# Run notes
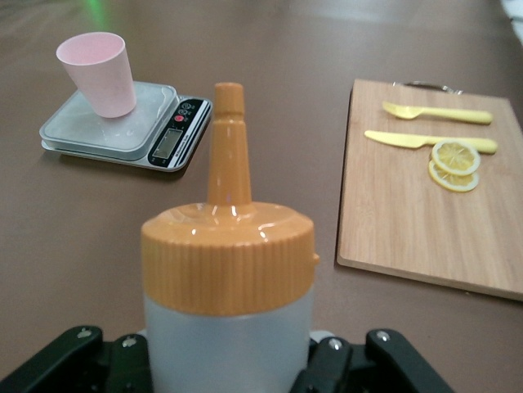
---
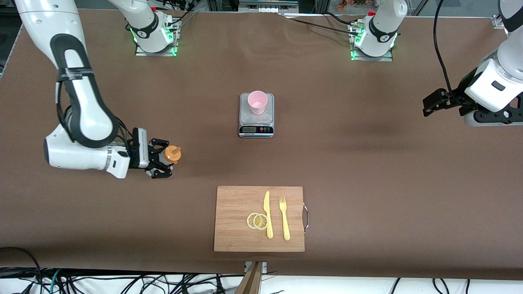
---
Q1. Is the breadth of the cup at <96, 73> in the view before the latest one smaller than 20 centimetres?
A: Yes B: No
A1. A: Yes

